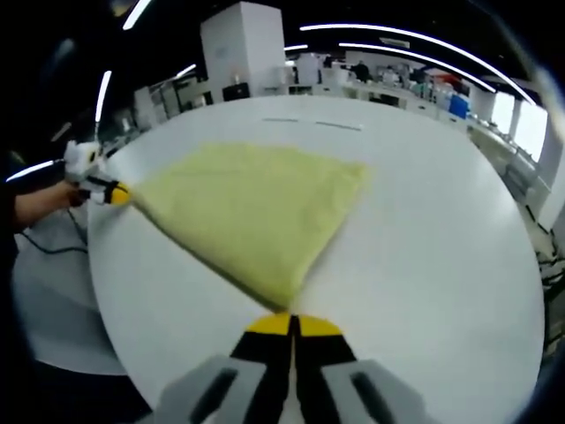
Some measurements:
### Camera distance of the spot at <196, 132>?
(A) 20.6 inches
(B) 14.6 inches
(A) 20.6 inches

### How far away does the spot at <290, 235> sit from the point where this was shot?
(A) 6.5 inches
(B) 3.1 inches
(A) 6.5 inches

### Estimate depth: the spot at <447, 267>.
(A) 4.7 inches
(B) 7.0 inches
(A) 4.7 inches

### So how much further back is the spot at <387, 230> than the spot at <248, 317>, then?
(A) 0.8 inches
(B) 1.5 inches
(B) 1.5 inches

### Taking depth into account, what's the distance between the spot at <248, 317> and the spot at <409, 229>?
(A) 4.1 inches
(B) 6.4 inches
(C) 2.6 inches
(B) 6.4 inches

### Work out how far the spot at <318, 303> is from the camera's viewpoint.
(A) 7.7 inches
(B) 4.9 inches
(B) 4.9 inches

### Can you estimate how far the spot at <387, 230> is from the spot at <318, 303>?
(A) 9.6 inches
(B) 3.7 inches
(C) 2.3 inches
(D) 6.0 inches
(B) 3.7 inches

